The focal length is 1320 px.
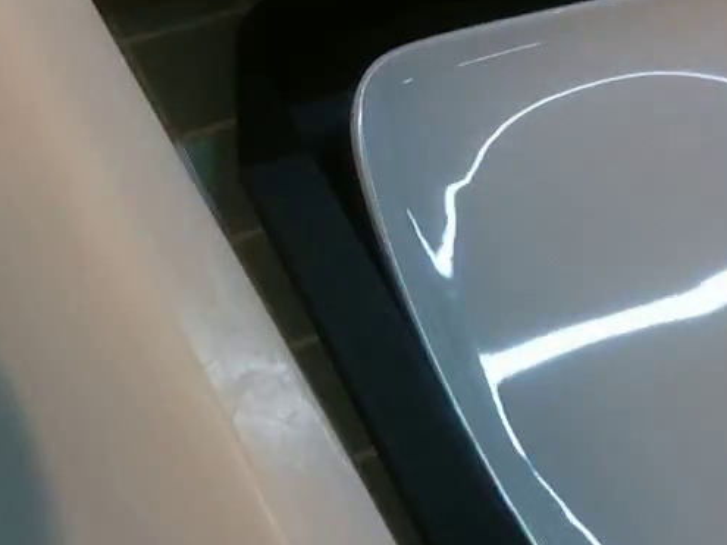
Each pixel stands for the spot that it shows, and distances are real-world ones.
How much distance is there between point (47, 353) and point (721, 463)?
242 mm

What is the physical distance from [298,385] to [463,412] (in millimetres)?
183

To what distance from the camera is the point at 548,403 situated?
1.383ft

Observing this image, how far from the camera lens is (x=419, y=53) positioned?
18.17 inches

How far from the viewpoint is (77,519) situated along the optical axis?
28.6 centimetres

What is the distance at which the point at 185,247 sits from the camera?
237 millimetres

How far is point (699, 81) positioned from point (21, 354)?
0.311 m

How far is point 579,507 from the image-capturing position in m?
0.406

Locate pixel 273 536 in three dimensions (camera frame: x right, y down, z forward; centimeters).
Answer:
(-1.4, 4.4, 21.6)

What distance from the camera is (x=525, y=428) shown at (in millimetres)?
414

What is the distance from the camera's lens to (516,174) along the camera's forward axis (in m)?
0.462

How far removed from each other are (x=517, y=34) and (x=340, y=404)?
6.41 inches

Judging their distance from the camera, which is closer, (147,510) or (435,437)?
(147,510)

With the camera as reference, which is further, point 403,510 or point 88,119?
point 403,510

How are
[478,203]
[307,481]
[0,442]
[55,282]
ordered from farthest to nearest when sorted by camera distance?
1. [478,203]
2. [0,442]
3. [55,282]
4. [307,481]

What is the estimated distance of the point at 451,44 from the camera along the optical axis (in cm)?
47.0

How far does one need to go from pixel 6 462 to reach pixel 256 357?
0.112 metres

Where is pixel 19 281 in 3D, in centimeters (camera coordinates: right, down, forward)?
(-7.2, 0.1, 27.3)

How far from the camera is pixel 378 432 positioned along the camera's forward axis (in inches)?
14.84

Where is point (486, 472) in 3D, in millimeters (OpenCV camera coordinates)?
(36, 58, 388)

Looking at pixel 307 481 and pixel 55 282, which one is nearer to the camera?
pixel 307 481

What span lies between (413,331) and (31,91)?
0.180 meters

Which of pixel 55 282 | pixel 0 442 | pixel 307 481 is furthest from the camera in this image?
pixel 0 442
